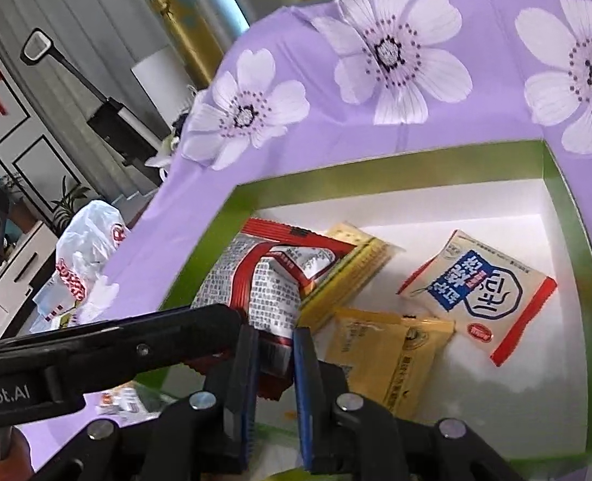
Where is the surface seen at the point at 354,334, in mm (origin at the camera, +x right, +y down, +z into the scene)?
(36, 56, 195)

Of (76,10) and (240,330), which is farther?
(76,10)

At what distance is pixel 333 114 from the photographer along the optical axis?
20.12 inches

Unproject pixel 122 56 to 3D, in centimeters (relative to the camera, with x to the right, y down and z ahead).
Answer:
(-73.7, -81.0, 115.0)

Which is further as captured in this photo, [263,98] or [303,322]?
[263,98]

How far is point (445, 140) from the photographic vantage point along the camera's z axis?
0.351 metres

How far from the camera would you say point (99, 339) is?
8.4cm

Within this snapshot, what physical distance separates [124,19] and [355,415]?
1.502 meters

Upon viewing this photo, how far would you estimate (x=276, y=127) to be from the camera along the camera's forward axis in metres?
0.545

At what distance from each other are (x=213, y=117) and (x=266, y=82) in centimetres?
12.6

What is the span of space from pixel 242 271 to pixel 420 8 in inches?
16.92

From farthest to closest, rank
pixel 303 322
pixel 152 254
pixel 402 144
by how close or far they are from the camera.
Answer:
pixel 152 254, pixel 402 144, pixel 303 322

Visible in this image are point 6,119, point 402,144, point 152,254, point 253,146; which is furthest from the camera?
point 6,119

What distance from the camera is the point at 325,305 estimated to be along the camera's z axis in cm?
24.1

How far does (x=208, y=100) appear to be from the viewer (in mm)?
605

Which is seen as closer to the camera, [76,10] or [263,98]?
[263,98]

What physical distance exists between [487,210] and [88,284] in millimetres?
830

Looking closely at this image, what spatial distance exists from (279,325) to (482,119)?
15.15 inches

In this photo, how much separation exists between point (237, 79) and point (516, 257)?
55.3 cm

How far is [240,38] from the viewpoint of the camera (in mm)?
579

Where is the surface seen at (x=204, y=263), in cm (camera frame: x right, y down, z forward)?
(-7.5, 1.8, 26.7)

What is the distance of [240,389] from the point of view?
3.16 inches

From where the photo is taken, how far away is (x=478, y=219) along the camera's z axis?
24.5 centimetres
